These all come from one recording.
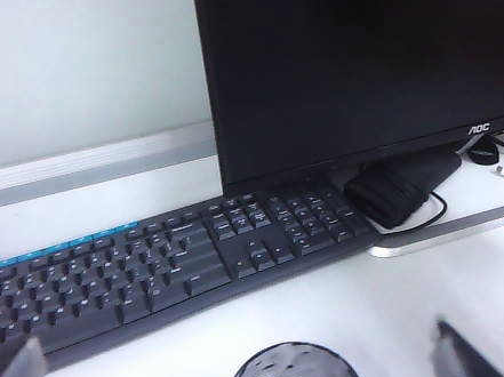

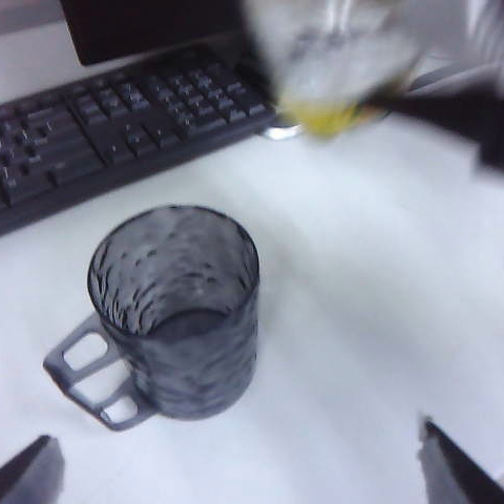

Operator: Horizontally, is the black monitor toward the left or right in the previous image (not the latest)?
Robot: right
